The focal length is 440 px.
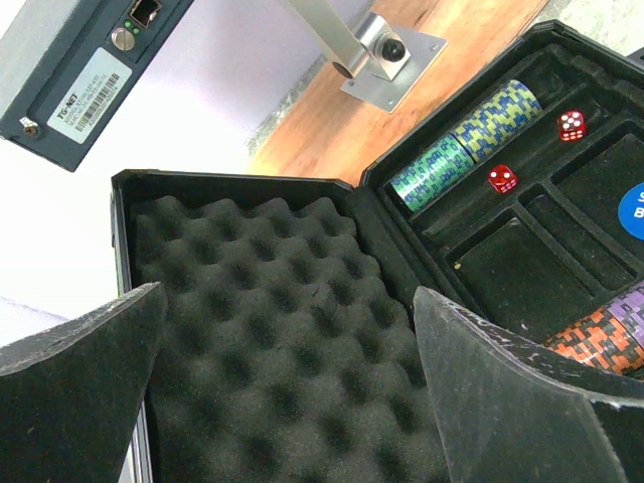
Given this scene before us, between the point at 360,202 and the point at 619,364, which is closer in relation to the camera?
the point at 619,364

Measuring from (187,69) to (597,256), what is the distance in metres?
0.497

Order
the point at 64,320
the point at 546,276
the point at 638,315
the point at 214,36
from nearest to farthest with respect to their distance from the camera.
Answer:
the point at 638,315
the point at 546,276
the point at 214,36
the point at 64,320

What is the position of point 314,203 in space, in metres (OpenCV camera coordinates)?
(-0.007, -0.035, 0.405)

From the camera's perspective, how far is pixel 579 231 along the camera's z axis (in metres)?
0.333

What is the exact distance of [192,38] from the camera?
20.95 inches

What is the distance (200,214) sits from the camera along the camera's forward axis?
13.86 inches

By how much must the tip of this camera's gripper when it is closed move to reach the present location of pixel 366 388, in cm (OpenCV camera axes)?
(4.0, 7.5, 12.8)

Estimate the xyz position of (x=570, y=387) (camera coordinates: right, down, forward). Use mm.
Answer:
(38, 22, 67)

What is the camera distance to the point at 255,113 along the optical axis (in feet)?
2.082

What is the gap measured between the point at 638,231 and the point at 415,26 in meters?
0.342

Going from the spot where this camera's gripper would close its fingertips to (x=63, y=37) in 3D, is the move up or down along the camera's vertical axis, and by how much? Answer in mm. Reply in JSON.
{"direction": "up", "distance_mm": 119}

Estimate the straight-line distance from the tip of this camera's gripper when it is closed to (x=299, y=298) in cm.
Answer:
17.2

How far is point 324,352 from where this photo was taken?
0.285 metres

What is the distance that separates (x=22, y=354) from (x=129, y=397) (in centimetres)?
4.2

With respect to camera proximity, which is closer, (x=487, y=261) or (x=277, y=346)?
(x=277, y=346)

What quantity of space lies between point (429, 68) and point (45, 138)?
0.389 metres

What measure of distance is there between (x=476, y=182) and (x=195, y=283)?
0.253m

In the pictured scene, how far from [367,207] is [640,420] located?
351 millimetres

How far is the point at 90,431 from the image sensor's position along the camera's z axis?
0.097 metres

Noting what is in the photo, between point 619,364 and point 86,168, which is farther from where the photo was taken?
point 86,168

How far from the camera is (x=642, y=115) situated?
0.320 meters

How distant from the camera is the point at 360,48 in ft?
1.493

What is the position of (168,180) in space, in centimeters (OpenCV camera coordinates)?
(-12.2, -4.8, 34.0)

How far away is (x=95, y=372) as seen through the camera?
9.9 centimetres

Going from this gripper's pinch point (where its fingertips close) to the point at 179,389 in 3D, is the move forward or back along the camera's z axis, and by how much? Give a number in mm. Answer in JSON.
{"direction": "forward", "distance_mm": 86}

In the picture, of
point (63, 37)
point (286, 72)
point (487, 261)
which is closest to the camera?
point (63, 37)
